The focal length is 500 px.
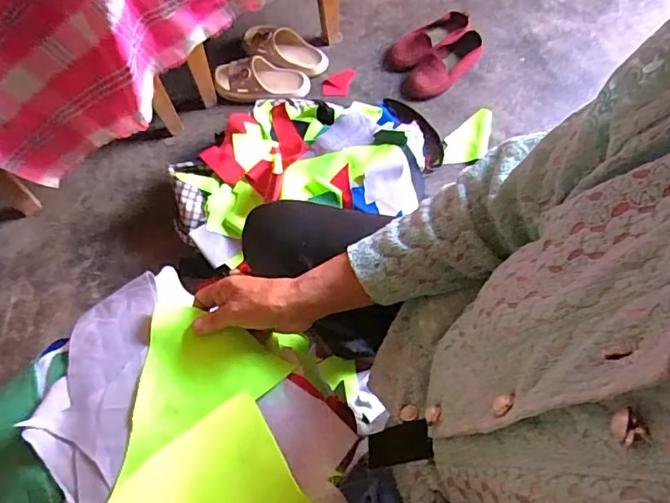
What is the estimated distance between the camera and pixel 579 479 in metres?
0.233

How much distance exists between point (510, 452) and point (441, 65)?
1052 millimetres

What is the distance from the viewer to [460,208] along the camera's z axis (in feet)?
1.404

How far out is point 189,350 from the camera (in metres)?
0.479

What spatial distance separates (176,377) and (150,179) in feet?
2.513

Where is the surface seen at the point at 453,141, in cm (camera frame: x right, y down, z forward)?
(26.6, -24.7, 111.5)

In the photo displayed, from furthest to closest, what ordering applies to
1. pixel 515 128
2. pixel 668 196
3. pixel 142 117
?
1. pixel 515 128
2. pixel 142 117
3. pixel 668 196

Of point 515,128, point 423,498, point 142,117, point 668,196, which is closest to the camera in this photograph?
point 668,196

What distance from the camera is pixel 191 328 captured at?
487 mm

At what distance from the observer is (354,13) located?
1.277m

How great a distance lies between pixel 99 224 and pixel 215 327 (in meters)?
0.717

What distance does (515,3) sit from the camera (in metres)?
1.266

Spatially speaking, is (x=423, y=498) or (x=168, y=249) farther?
(x=168, y=249)

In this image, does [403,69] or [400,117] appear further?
[403,69]

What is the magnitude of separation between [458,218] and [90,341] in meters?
0.372

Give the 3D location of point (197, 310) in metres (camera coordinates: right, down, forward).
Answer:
(-0.136, 0.059, 0.499)

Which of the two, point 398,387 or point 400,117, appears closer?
point 398,387

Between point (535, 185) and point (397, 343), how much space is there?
19.9 cm

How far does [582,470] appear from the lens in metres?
0.233

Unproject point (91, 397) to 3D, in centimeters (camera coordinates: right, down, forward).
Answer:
(-22.2, 13.3, 46.3)

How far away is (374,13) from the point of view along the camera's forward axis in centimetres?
127.8

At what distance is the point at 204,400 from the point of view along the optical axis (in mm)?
452

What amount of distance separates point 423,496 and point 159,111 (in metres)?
0.957
